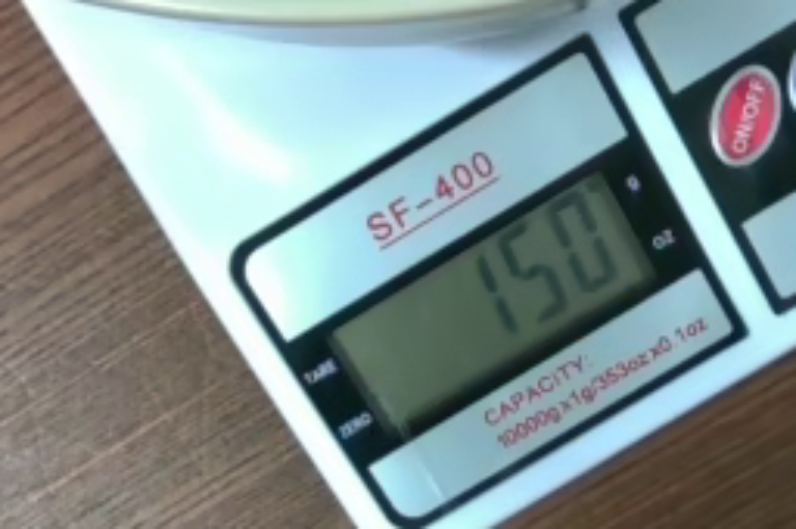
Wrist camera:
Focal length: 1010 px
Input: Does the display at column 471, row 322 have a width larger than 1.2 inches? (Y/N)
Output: N
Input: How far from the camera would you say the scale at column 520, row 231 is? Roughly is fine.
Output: about 6 inches
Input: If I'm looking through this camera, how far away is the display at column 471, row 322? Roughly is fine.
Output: about 7 inches
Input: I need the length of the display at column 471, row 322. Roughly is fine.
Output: about 2 inches
